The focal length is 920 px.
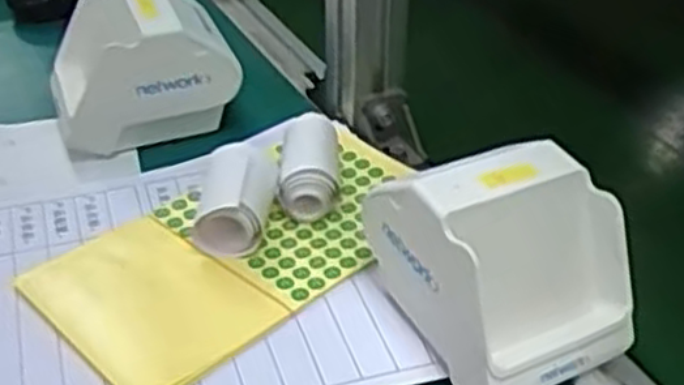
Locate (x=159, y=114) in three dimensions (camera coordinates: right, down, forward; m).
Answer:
(-0.123, -0.053, 0.616)

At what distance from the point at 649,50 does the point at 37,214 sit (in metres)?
0.597

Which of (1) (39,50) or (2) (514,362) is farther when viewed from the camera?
(1) (39,50)

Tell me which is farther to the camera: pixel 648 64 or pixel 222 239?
pixel 648 64

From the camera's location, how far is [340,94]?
0.635 metres

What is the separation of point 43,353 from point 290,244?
0.148 metres

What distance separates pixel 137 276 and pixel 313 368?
11.9 cm

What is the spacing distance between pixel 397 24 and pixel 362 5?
0.093 feet

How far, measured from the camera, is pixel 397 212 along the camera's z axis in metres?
0.448

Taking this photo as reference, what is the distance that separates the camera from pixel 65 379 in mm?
446

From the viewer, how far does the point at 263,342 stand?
46.9 cm

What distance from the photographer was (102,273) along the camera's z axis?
50.8 centimetres

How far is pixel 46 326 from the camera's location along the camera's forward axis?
471 mm

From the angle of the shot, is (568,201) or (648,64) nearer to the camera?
(568,201)

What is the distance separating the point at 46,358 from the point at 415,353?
186 mm

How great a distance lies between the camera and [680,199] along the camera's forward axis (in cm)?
73.5

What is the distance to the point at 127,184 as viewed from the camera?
579 millimetres

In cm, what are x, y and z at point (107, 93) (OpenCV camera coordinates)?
(-15.3, -6.5, 59.3)

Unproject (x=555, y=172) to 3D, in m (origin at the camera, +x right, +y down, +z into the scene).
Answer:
(0.103, -0.009, 0.444)

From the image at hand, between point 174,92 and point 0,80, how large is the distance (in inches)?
7.66

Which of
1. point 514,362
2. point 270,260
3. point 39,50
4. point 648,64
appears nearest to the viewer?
point 514,362

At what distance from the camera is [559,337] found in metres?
0.457

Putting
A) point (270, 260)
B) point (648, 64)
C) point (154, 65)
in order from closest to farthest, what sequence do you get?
point (270, 260) → point (154, 65) → point (648, 64)
